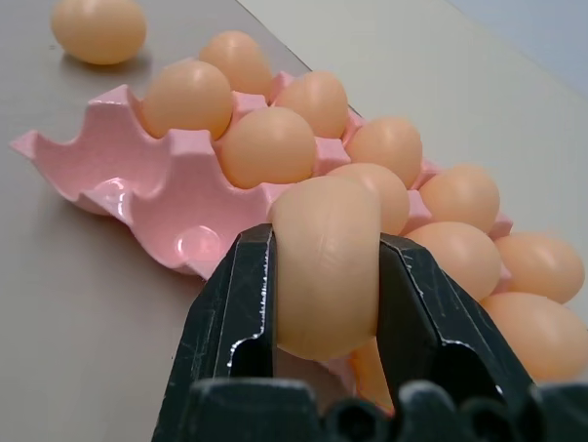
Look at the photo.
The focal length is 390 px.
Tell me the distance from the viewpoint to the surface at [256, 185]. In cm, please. 15.6 centimeters
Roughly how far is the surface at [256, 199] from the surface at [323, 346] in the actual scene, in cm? 8.1 centimeters
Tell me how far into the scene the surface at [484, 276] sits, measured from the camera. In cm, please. 14.8 centimeters
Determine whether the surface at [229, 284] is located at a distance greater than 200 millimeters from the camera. No
